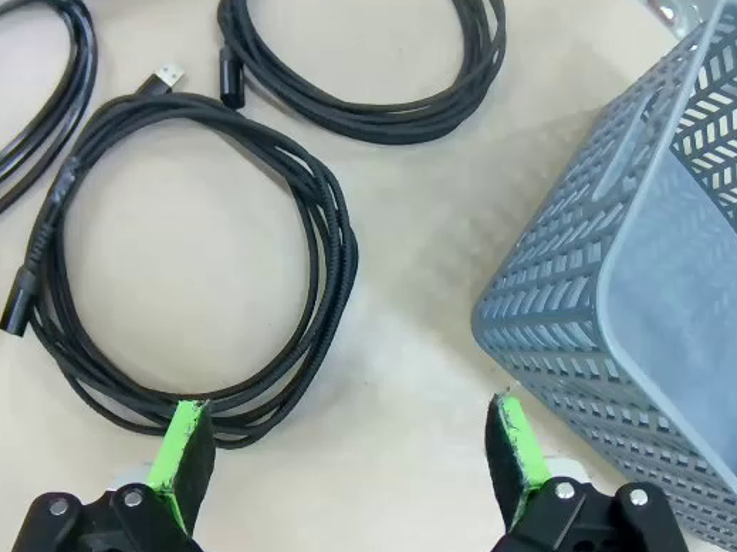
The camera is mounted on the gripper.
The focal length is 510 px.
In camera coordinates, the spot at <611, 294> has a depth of two hundred eighty-eight millimetres.
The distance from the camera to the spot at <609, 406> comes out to one hundred eighty-seven millimetres.
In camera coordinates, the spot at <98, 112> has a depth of two hundred thirty millimetres.
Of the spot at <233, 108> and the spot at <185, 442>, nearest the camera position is the spot at <185, 442>.
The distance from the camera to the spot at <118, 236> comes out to two hundred thirty-seven millimetres.
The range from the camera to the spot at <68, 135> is two hundred thirty-three millimetres.
